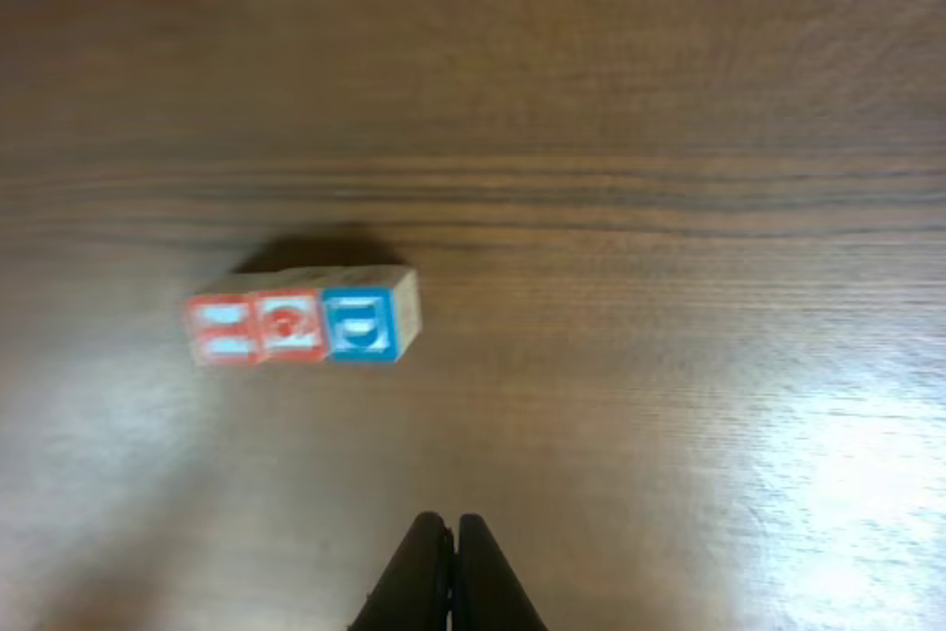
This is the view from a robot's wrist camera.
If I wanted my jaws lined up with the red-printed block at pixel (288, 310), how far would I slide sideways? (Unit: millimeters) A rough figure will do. left 60
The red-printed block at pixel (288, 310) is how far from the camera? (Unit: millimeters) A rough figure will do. 220
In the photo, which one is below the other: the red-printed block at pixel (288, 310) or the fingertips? the fingertips
